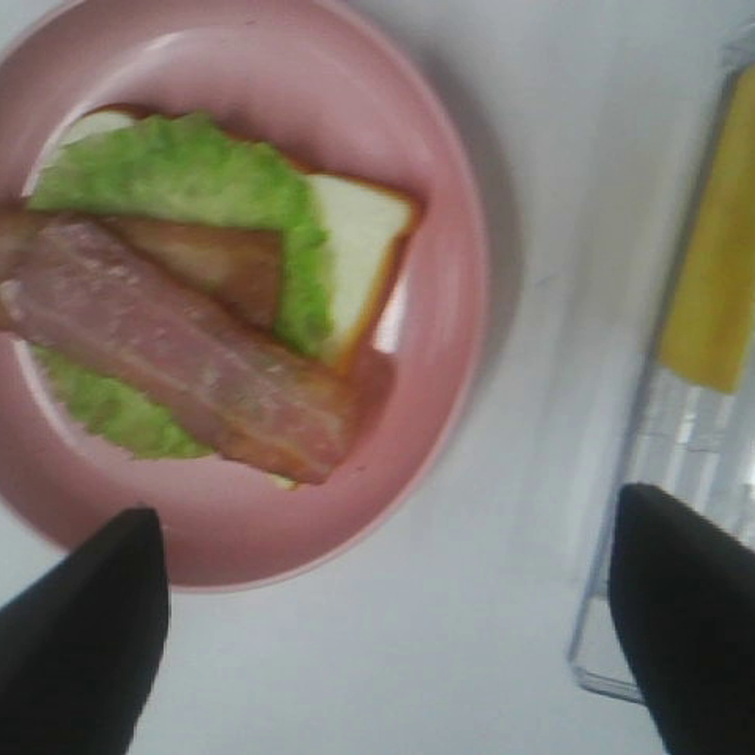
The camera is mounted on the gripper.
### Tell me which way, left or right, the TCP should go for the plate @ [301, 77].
left

